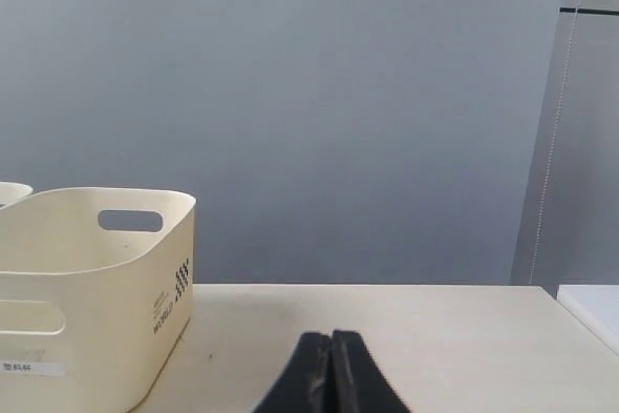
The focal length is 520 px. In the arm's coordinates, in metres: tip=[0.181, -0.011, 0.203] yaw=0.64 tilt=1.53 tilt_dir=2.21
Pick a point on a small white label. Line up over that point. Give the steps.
Small white label: at (30, 368)
Going straight down, the gripper lands: below the image
Error right in the image ≈ -0.232 m
Error up in the image ≈ 0.240 m
Image right, in the arm's axes = (cos(yaw), sin(yaw)) = (cos(0.64), sin(0.64)) = (0.802, 0.597)
Image up, in the arm's axes = (-sin(yaw), cos(yaw)) = (-0.597, 0.802)
Move = error right * image right + error up * image up = -0.232 * (0.802, 0.597) + 0.240 * (-0.597, 0.802) = (-0.329, 0.054) m
Target = tip + move = (0.181, -0.011) + (-0.329, 0.054) = (-0.148, 0.043) m
Length of the move = sqrt((-0.329)^2 + 0.054^2) = 0.333 m
Lined up already (within 0.02 m)? 0.333 >= 0.02, so no
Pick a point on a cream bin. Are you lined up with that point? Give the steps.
Cream bin: at (95, 316)
Going straight down, the gripper lands: below the image
Error right in the image ≈ -0.177 m
Error up in the image ≈ 0.245 m
Image right, in the arm's axes = (cos(yaw), sin(yaw)) = (cos(0.64), sin(0.64)) = (0.802, 0.597)
Image up, in the arm's axes = (-sin(yaw), cos(yaw)) = (-0.597, 0.802)
Move = error right * image right + error up * image up = -0.177 * (0.802, 0.597) + 0.245 * (-0.597, 0.802) = (-0.288, 0.091) m
Target = tip + move = (0.181, -0.011) + (-0.288, 0.091) = (-0.107, 0.080) m
Length of the move = sqrt((-0.288)^2 + 0.091^2) = 0.302 m
Lined up (within 0.02 m)? 0.302 >= 0.02, so no
